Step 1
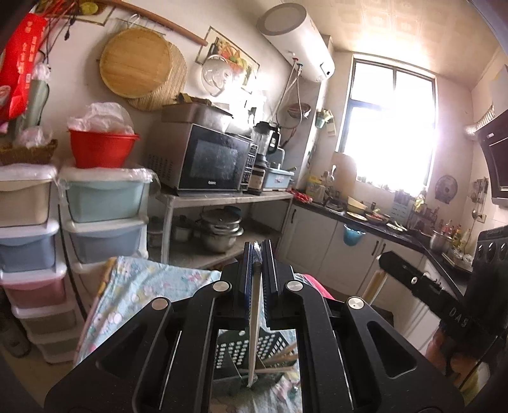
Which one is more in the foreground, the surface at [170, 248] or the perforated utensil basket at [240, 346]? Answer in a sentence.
The perforated utensil basket at [240, 346] is closer to the camera.

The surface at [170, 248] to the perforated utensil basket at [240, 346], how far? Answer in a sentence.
It's about 79.5 centimetres.

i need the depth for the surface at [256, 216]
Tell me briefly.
Depth: 182.6 centimetres.

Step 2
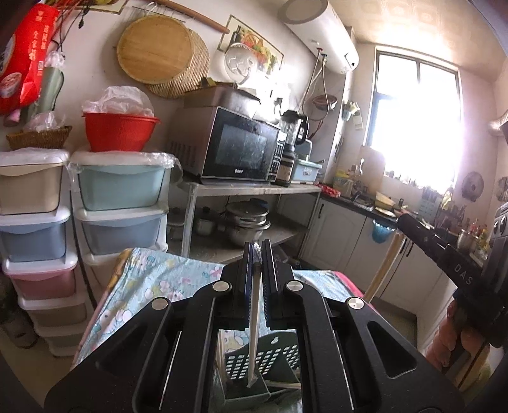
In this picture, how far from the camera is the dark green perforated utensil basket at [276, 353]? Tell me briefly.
Roughly 23.8 centimetres from the viewpoint.

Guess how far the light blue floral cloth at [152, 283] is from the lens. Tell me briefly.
Maybe 43.2 centimetres.

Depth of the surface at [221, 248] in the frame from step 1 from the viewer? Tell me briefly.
Maybe 105.9 centimetres.

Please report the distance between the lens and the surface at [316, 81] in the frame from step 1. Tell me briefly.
About 165.5 centimetres.

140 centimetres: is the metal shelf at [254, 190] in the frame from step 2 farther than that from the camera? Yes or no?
No

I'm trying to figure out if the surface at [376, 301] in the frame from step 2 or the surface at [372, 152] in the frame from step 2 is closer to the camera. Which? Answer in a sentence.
Pretty sure it's the surface at [376, 301] in the frame from step 2.

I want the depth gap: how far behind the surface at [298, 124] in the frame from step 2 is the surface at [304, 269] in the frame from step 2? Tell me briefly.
Close to 48.8 centimetres.

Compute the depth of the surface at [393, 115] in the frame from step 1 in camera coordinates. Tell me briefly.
Roughly 163.9 centimetres.

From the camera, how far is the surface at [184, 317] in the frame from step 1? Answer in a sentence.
The depth is 6.1 centimetres.

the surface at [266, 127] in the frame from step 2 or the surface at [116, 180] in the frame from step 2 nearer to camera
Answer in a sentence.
The surface at [116, 180] in the frame from step 2 is the nearer one.

